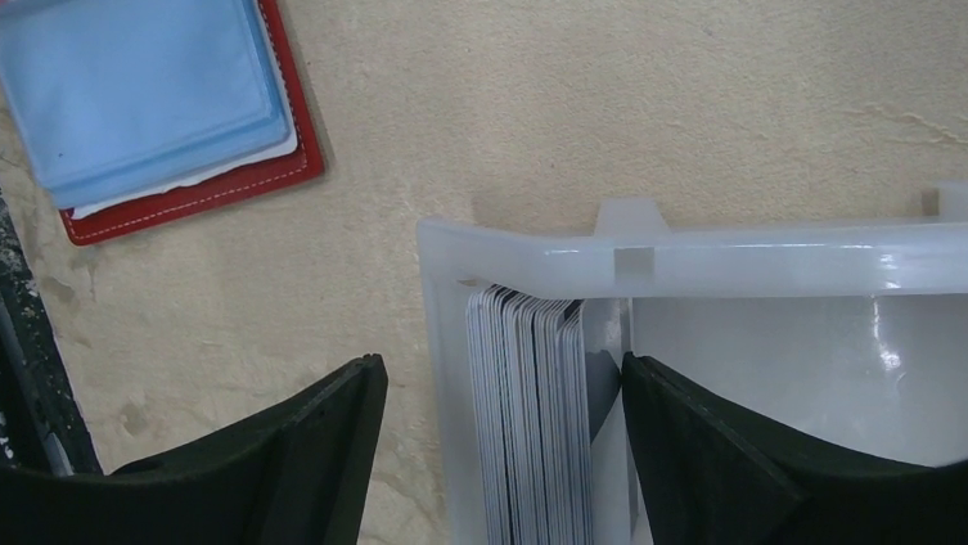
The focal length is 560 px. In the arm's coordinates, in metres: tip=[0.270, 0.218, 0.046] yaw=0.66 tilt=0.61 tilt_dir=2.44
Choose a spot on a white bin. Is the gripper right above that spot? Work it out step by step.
White bin: pixel (861, 327)
Spot straight below the gripper: (503, 343)
Error right in the image: about 0.104 m
Error up in the image: about -0.003 m
Image right, in the arm's axes = (cos(yaw), sin(yaw)) = (cos(0.66), sin(0.66)) = (0.790, 0.613)
Image up, in the arm's axes = (-sin(yaw), cos(yaw)) = (-0.613, 0.790)
Move = error right * image right + error up * image up = 0.104 * (0.790, 0.613) + (-0.003) * (-0.613, 0.790) = (0.084, 0.061) m
New position = tip + move = (0.270, 0.218) + (0.084, 0.061) = (0.354, 0.279) m
Length of the move = sqrt(0.084^2 + 0.061^2) = 0.104 m
Lined up (within 0.02 m)? 0.104 >= 0.02, so no
